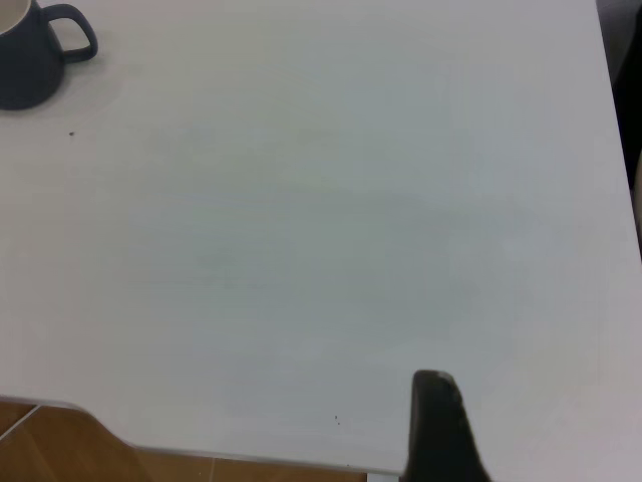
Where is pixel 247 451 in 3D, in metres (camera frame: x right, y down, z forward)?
(-0.051, 0.152, 0.456)

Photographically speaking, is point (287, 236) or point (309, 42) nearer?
point (287, 236)

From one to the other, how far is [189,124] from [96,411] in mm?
276

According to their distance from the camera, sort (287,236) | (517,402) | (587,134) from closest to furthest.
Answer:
(517,402), (287,236), (587,134)

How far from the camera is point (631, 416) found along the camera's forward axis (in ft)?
1.55

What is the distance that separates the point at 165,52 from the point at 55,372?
33.6cm

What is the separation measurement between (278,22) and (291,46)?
37 mm

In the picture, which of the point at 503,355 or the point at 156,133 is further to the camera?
the point at 156,133

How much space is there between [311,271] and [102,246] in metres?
0.18

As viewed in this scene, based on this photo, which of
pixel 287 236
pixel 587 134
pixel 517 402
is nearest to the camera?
pixel 517 402

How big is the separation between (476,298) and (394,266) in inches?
2.89

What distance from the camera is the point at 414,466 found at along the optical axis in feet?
0.31

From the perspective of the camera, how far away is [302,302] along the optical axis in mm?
510

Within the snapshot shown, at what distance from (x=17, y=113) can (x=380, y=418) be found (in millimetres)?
441

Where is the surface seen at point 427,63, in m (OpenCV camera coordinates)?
(0.116, -0.188, 0.632)

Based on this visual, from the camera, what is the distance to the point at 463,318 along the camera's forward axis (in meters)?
0.51

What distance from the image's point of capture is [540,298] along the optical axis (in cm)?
51.6

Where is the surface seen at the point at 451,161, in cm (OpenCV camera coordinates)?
(12.9, -8.0, 57.8)

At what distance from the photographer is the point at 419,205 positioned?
1.822 ft

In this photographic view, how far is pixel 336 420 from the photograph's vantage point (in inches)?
18.40

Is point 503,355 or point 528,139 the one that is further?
point 528,139

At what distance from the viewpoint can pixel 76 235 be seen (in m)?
0.53

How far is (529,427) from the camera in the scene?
46.8 cm
